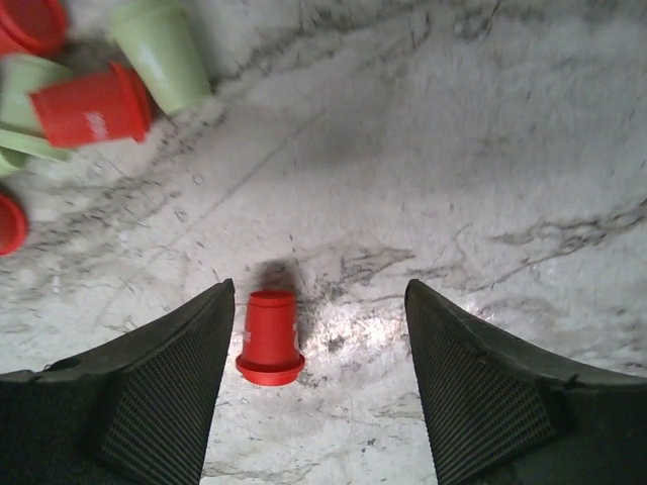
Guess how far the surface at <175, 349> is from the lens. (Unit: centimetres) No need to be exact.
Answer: 9 cm
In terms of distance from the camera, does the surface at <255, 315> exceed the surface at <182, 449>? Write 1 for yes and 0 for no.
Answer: 1
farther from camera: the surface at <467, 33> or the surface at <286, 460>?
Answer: the surface at <286, 460>
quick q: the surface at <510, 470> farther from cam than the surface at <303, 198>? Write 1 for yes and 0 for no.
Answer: 0
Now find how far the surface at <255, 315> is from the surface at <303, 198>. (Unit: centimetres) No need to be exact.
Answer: 6 cm
